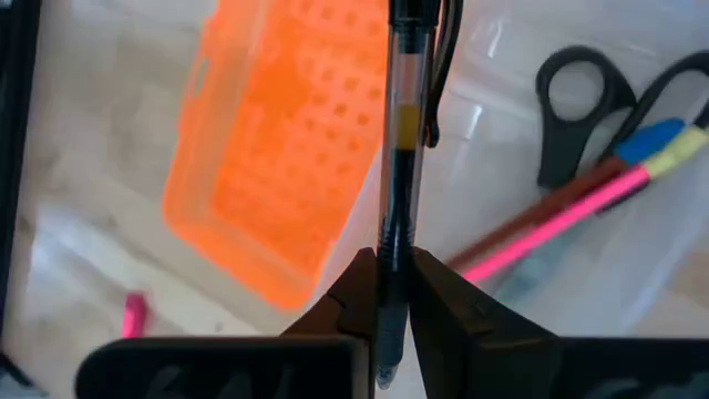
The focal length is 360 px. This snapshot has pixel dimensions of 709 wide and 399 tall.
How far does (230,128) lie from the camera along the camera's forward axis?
250 millimetres

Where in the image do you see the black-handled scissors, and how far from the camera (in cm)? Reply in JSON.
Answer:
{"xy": [604, 94], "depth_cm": 15.7}

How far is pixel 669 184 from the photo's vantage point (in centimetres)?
15.5

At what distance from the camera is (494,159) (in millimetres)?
183

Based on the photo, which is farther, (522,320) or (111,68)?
(111,68)

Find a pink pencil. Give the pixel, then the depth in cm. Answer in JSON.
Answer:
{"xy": [565, 216], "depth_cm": 16.0}

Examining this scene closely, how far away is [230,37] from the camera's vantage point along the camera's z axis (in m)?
0.237

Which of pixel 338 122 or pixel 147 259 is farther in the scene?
pixel 147 259

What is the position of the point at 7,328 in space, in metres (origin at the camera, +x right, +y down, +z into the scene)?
(-0.416, 0.152, 0.423)

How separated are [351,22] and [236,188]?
0.134 m

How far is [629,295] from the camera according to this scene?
0.537 ft

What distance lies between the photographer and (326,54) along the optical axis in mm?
215

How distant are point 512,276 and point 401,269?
0.123 meters

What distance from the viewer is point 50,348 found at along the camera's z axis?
0.390m

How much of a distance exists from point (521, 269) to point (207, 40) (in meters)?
0.258

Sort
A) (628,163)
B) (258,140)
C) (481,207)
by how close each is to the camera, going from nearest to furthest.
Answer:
(628,163), (481,207), (258,140)

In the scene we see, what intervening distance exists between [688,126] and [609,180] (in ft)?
0.108

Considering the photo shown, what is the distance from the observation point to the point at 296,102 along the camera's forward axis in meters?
0.227

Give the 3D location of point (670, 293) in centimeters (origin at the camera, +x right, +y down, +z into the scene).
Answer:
(13.9, 4.1, 15.6)

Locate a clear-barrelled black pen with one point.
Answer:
[401, 144]
